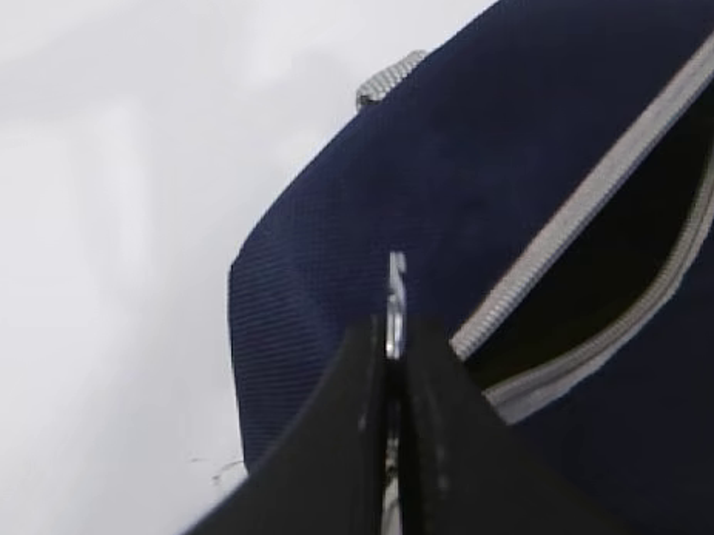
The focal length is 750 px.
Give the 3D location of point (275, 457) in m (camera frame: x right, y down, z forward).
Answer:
(-0.009, 0.020, 0.083)

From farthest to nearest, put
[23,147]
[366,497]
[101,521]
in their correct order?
[23,147]
[101,521]
[366,497]

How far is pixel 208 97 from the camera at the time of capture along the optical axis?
0.519 metres

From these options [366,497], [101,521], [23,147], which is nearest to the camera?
[366,497]

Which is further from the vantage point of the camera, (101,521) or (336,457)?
(101,521)

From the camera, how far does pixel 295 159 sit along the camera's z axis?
476 mm

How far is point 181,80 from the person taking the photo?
1.747ft

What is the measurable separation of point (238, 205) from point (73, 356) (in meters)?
0.124

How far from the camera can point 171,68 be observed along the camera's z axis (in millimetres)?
541

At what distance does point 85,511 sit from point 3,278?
0.160 metres

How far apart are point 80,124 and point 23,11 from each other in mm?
154

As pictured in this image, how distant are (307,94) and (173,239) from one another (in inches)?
5.21

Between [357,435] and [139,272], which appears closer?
[357,435]

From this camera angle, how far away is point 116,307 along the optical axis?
0.444 meters

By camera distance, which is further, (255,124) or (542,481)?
(255,124)

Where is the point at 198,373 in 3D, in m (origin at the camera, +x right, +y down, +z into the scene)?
(-0.084, 0.056, 0.413)

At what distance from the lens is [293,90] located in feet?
1.666

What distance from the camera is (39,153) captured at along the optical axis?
0.519 metres

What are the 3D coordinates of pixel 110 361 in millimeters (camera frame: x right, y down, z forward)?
(-134, 51, 427)

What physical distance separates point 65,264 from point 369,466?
1.392 feet

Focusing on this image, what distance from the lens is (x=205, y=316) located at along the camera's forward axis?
43.0cm

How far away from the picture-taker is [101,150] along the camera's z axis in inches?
20.11

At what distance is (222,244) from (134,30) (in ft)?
0.730
